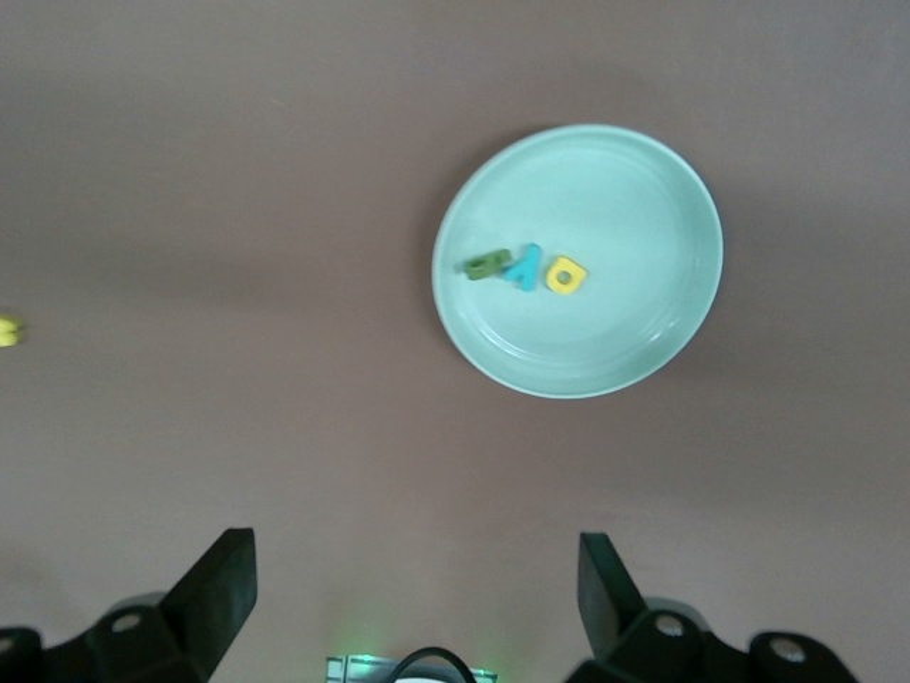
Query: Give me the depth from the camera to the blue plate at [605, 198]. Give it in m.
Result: 0.378
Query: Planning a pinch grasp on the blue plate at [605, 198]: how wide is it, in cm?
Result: 19.9
